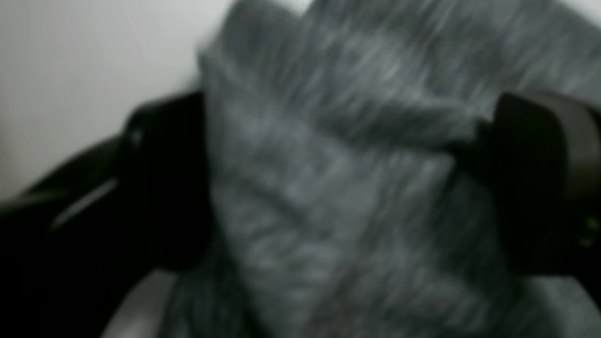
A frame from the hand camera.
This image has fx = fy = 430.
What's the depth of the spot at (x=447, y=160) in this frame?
10.3 centimetres

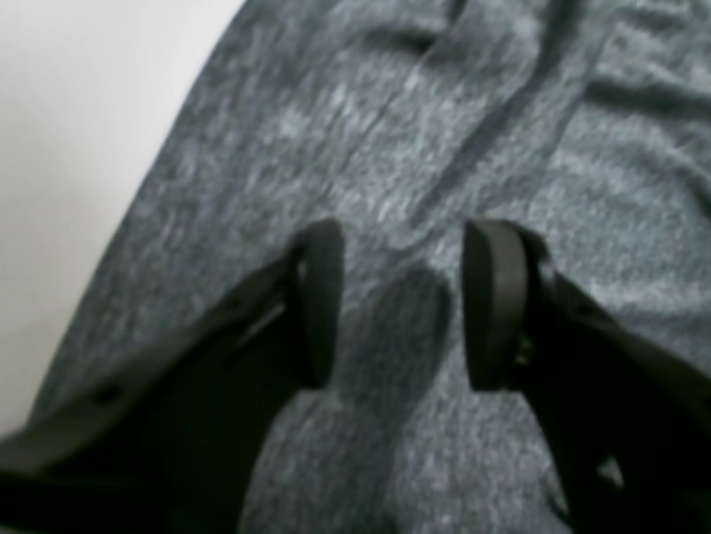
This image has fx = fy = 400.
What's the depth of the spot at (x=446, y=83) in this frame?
13.5 centimetres

